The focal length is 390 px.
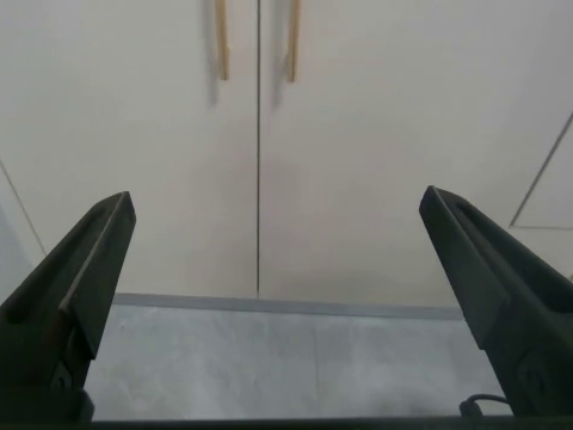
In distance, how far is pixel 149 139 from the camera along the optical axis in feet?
1.657

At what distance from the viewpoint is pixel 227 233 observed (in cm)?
61.7

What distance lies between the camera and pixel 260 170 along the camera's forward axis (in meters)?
0.545

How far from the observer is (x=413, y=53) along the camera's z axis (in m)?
0.455

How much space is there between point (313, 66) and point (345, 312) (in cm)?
53.7

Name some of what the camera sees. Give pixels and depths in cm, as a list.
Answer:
- double cabinet doors (258, 131): 51.1 cm

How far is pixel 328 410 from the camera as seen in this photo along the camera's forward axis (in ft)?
2.285

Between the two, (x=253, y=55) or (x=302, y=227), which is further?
(x=302, y=227)

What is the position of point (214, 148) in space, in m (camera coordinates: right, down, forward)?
(-0.100, -0.091, 0.519)

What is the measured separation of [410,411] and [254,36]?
0.683 metres

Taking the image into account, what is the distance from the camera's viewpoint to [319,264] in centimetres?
67.2

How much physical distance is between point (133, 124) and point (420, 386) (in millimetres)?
691

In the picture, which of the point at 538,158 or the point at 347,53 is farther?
the point at 538,158

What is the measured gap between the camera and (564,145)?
1.791 feet

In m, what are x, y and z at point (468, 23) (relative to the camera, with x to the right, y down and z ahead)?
(0.201, -0.213, 0.439)

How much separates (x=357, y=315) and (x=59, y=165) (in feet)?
2.087

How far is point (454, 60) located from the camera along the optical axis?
463mm
